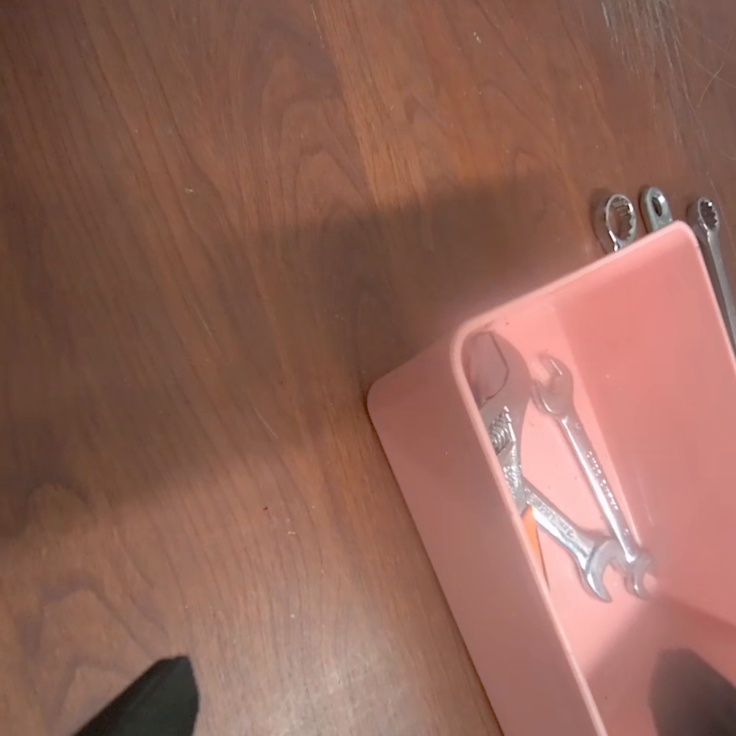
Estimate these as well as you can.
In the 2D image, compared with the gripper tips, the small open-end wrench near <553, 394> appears higher.
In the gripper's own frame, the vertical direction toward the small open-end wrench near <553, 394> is down.
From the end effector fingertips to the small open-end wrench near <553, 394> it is 199 millimeters.
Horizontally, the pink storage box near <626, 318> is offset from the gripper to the right.
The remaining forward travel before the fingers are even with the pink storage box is 186 millimeters.
